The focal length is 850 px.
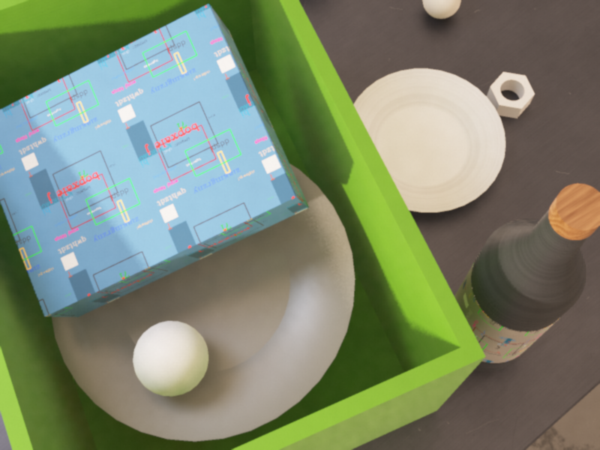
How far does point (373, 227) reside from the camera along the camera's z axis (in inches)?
26.06

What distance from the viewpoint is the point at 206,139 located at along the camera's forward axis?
0.627 metres

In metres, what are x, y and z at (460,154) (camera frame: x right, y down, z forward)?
(0.160, -0.070, 0.848)

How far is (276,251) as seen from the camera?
0.700 metres

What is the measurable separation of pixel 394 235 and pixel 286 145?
0.271 m

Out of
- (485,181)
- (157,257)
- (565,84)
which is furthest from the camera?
(565,84)

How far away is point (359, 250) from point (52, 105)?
28.4cm

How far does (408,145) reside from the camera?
852mm

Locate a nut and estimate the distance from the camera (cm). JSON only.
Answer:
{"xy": [513, 85], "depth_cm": 87.0}

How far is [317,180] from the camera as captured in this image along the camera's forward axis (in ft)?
2.648

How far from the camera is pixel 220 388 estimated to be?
665 mm

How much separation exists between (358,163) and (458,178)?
0.235 meters

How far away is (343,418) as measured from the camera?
21.35 inches

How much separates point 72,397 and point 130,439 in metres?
0.064

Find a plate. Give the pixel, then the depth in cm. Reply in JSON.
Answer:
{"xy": [433, 136], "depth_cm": 85.5}

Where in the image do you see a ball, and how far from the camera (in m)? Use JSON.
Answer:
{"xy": [170, 358], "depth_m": 0.624}

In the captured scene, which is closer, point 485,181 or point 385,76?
point 485,181

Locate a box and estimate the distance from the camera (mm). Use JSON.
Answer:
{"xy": [140, 166], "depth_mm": 633}

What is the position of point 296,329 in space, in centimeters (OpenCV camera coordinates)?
(-0.3, 8.3, 67.4)

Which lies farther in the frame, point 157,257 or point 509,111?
point 509,111

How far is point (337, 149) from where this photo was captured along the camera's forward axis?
678 millimetres
